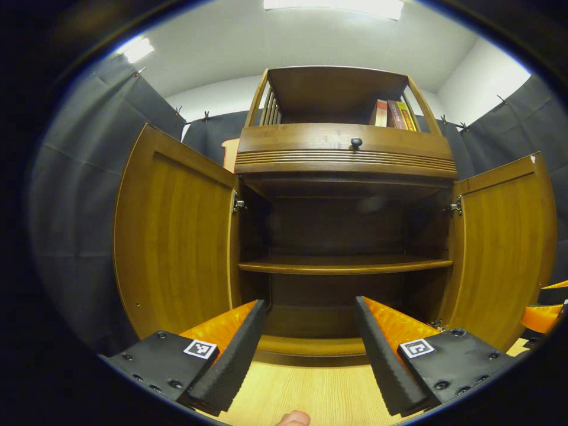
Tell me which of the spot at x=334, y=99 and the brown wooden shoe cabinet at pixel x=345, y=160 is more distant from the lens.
spot at x=334, y=99

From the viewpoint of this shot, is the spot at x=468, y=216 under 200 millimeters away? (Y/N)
N

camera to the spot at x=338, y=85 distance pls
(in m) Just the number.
0.626

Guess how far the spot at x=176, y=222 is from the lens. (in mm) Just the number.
253

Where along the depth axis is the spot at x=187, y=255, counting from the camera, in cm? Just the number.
27.3

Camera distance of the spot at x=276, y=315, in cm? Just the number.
68.7

